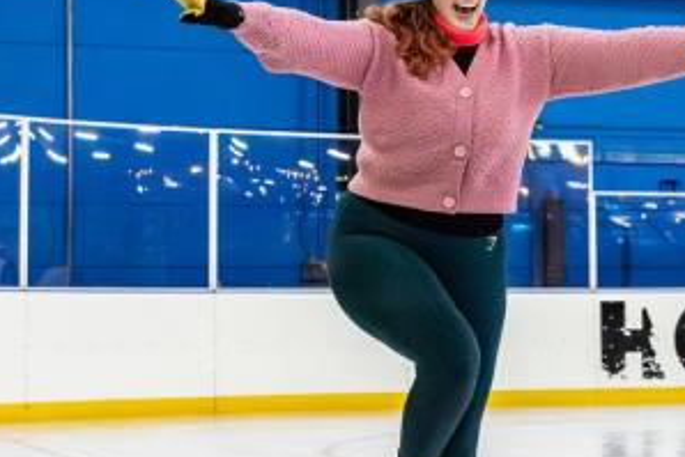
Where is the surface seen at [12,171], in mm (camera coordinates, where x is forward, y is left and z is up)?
(14173, 2786, 486)

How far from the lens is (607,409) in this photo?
16.2m

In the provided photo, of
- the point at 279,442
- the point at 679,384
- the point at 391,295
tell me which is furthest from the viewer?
the point at 679,384

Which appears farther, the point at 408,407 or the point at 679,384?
the point at 679,384

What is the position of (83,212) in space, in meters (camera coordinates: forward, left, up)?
(14.47, 2.23, 0.14)

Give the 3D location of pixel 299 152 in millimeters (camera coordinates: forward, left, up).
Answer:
(15526, 392, 697)

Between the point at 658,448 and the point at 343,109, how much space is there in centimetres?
853

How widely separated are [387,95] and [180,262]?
11356mm

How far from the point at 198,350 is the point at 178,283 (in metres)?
0.69

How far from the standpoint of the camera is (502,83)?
12.7 ft

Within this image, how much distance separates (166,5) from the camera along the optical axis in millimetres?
18804

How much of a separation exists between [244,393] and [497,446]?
4.71m

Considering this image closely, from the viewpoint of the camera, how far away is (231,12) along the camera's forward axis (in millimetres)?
3473

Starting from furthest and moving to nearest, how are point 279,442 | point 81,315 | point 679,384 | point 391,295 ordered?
1. point 679,384
2. point 81,315
3. point 279,442
4. point 391,295

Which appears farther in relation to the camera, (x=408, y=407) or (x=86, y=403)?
(x=86, y=403)

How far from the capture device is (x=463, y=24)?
3826 mm

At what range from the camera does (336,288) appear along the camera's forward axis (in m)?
3.90

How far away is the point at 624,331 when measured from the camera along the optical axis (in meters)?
17.2

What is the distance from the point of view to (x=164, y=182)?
1490 cm

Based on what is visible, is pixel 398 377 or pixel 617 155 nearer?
pixel 398 377

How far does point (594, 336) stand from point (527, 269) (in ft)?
3.44

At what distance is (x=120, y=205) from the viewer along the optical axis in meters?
14.7

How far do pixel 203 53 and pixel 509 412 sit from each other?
559 cm
